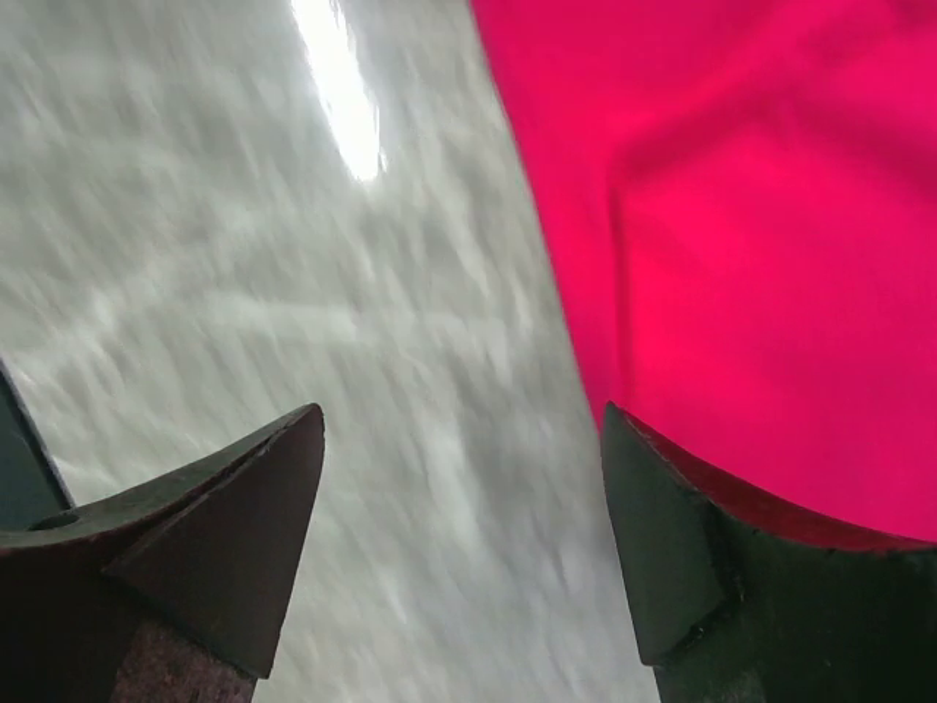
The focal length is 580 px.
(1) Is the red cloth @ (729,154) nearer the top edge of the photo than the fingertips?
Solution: Yes.
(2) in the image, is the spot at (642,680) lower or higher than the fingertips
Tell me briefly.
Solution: In the image, the spot at (642,680) appears lower than the fingertips.
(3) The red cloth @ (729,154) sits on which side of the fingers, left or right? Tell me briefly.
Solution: Right for the red cloth @ (729,154).
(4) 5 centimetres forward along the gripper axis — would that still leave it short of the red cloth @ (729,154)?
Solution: Yes
